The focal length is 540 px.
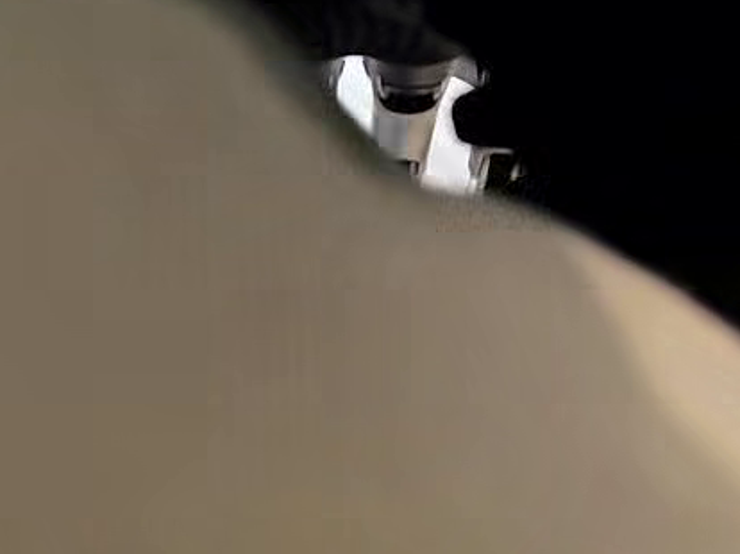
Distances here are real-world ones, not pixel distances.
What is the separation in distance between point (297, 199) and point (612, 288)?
38 mm

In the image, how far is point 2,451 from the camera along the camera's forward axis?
0.041 metres

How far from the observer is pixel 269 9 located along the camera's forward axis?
8.7 cm

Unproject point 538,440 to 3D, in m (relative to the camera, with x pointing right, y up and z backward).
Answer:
(0.016, -0.015, -0.052)

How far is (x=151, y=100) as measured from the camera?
69 millimetres

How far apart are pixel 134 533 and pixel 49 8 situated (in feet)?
0.203

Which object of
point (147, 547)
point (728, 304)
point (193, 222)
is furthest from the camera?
point (728, 304)

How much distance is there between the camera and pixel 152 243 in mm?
51

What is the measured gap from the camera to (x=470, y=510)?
49mm

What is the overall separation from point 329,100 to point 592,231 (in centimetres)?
5.3

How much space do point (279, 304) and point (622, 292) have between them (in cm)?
3.7

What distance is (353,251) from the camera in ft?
0.224

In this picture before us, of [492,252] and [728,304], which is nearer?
[492,252]

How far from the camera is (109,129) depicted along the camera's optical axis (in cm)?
6.6

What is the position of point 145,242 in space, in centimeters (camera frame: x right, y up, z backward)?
(-2.2, 0.3, -5.1)

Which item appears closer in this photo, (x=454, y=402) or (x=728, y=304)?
(x=454, y=402)

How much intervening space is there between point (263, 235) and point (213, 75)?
2.2 cm

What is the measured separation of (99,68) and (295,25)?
3.3 cm

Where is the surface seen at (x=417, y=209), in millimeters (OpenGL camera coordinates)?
(5, 7, -61)

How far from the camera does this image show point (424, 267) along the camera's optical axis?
0.062 meters

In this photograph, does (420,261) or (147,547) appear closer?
(147,547)

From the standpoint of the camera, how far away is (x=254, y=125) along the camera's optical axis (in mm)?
72

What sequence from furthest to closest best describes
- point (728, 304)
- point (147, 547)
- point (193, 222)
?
1. point (728, 304)
2. point (193, 222)
3. point (147, 547)
